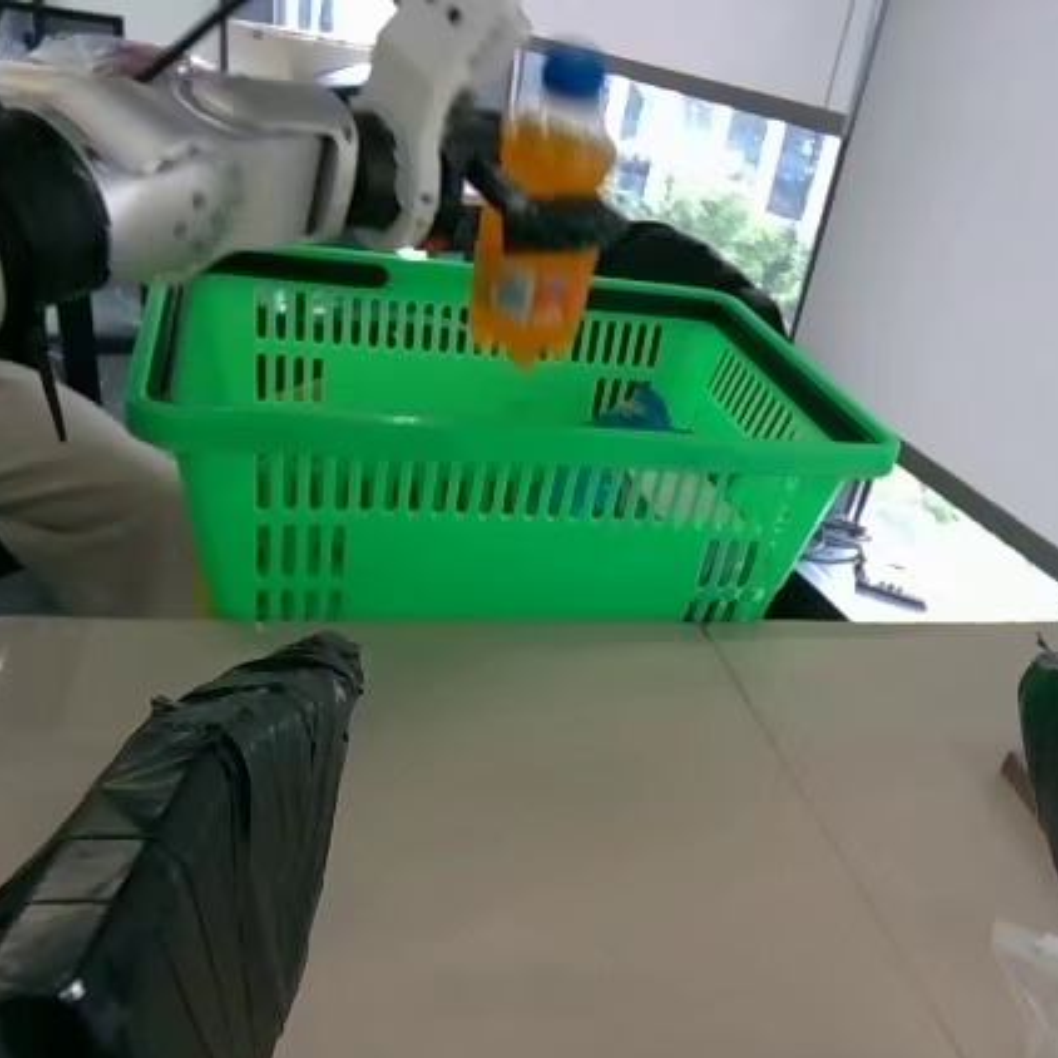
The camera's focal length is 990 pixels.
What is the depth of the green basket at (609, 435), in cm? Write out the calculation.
Real size ≈ 37.2 cm
Edge pixels: (136, 432), (893, 437)
Apparent size = sqrt((893 - 136)^2 + (437 - 432)^2) = 757 px
Depth = focal length * real size / apparent size = 990 * 37.2 / 757 = 48.6 cm
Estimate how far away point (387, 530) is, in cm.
49.3
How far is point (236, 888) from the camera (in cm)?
7.1
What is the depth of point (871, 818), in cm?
44.4
